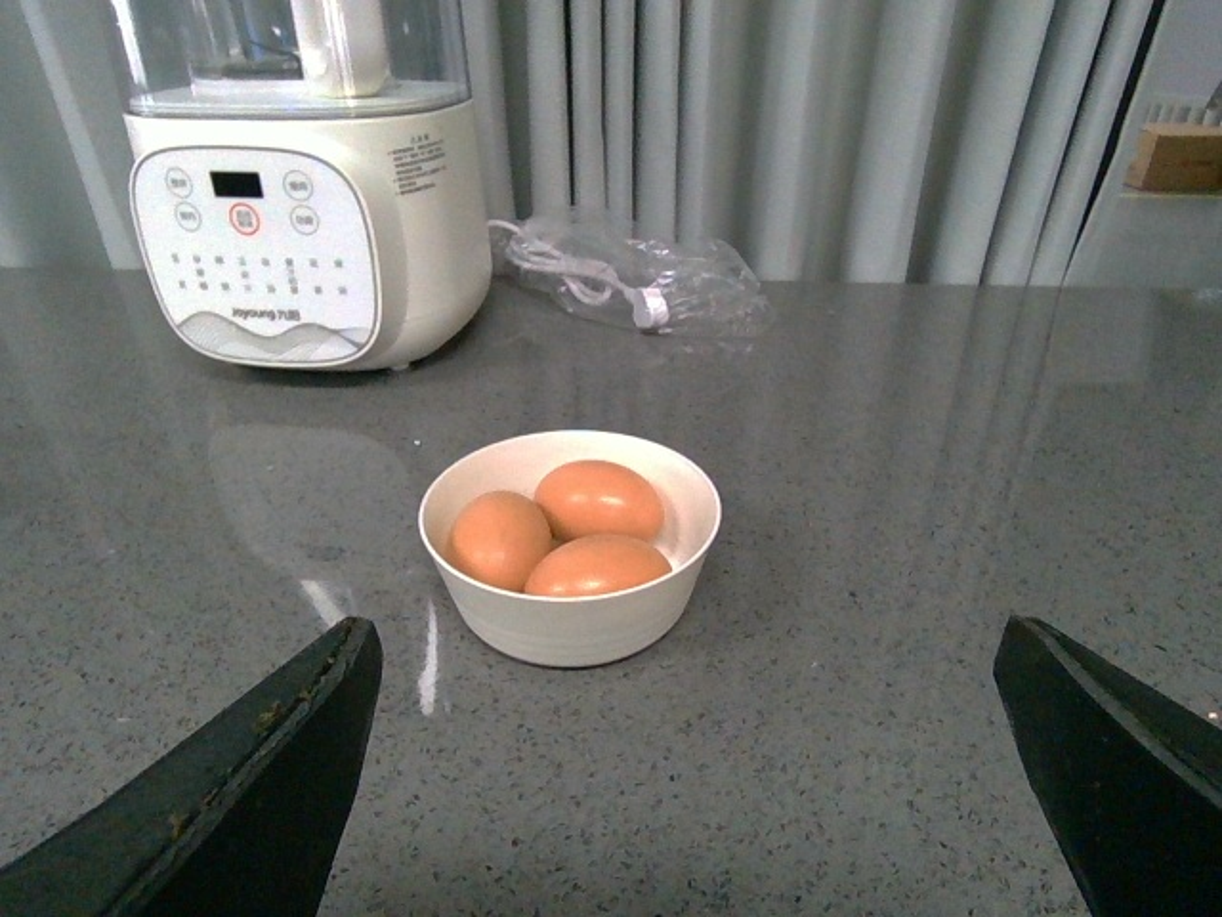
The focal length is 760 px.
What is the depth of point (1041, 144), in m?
0.641
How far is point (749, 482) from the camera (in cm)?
40.7
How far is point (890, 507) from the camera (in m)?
0.387
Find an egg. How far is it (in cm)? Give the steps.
Pixel: (592, 564)
Edges: (533, 570), (665, 559)
Apparent size = sqrt((665 - 533)**2 + (570 - 559)**2) = 132 px
True size ~ 5.0 cm
Depth = focal length * true size / apparent size = 760 * 5.0 / 132 = 28.8 cm
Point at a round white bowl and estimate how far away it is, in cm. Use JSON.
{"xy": [600, 629], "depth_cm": 27.1}
